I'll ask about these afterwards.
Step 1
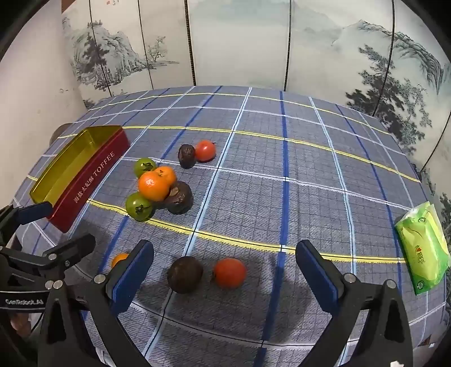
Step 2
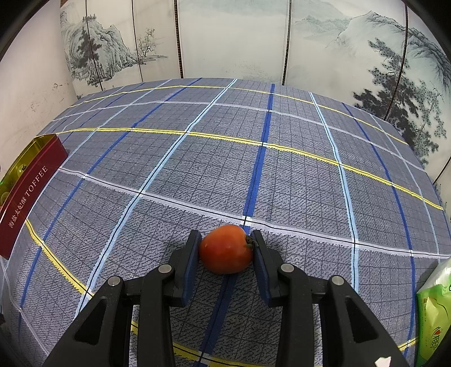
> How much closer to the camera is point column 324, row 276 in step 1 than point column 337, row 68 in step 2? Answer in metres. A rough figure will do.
0.38 metres.
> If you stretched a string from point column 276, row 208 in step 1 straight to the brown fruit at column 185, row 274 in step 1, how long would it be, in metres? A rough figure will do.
0.14 metres.
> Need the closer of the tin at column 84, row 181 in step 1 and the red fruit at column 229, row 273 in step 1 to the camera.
The red fruit.
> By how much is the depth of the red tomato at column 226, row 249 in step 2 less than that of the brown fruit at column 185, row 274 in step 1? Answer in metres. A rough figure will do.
0.05 metres.
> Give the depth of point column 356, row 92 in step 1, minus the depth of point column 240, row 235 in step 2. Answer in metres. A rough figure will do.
0.44 metres.
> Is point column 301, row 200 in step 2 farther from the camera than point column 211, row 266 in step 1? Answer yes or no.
No.
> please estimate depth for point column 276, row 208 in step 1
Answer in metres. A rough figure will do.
0.22 metres.
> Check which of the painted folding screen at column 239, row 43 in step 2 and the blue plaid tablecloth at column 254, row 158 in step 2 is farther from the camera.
The painted folding screen.
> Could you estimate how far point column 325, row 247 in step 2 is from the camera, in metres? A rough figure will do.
0.12 metres.
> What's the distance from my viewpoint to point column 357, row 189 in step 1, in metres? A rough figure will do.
0.23 metres.
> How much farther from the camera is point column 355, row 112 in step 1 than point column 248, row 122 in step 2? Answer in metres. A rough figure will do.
0.20 metres.
